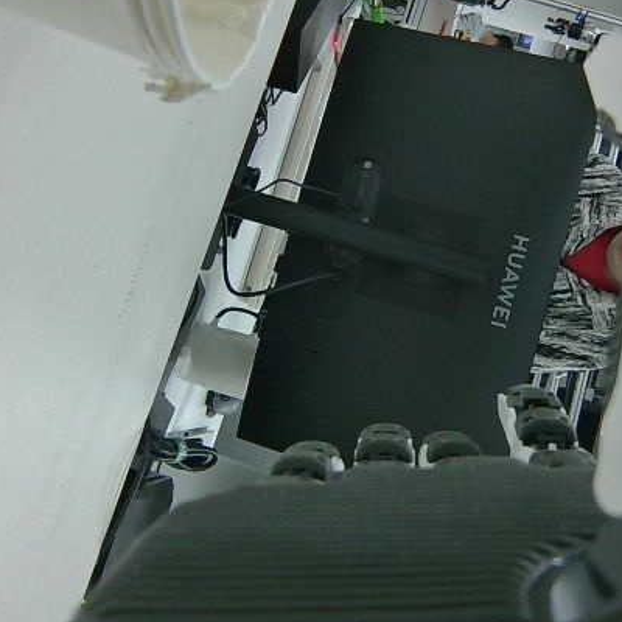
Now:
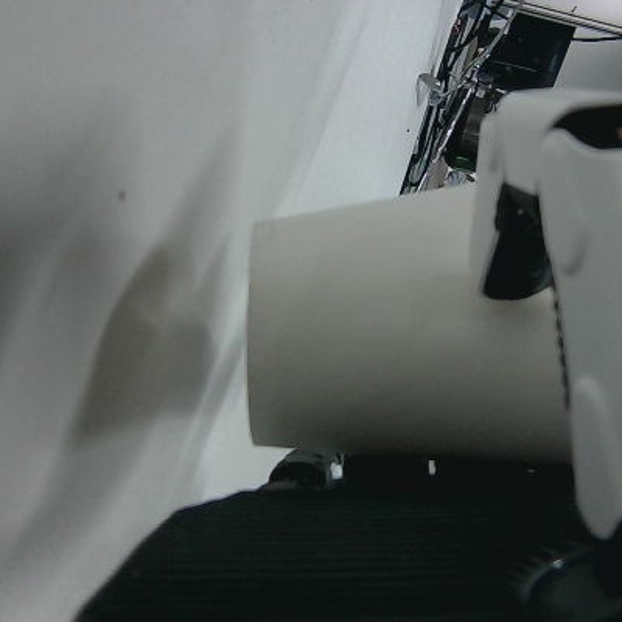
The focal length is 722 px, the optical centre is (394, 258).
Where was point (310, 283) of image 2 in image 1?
out of view
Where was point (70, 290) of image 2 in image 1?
out of view
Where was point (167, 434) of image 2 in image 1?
out of view
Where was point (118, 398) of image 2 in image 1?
out of view
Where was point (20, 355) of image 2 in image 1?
out of view
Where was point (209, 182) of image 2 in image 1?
out of view
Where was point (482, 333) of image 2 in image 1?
out of view
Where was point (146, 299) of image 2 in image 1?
out of view
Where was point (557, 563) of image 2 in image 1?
on the gripper
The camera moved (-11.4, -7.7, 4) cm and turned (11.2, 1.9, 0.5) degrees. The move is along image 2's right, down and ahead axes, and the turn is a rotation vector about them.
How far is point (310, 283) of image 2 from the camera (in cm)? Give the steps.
Match in image 1: out of view, so can't triangulate
Depth ≈ 12.7 cm
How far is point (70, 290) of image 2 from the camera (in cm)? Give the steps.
Match in image 1: out of view, so can't triangulate
Depth ≈ 13.0 cm
